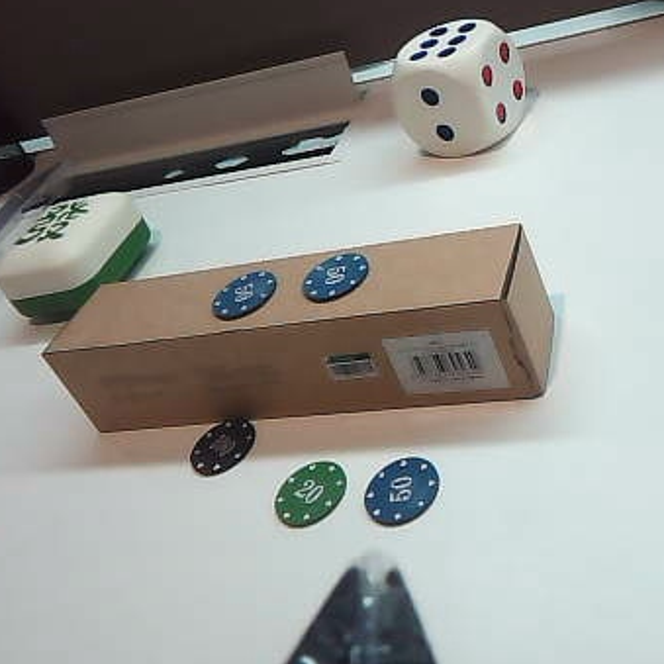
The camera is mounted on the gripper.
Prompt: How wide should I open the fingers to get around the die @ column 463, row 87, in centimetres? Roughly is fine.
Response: around 11 centimetres

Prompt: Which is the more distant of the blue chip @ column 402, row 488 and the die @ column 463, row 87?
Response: the die

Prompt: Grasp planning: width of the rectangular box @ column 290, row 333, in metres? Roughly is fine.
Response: around 0.09 metres

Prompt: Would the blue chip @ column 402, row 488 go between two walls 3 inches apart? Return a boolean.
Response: true

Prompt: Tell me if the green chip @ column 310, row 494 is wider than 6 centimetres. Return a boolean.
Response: false

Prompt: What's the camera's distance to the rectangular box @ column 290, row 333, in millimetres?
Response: around 476 millimetres

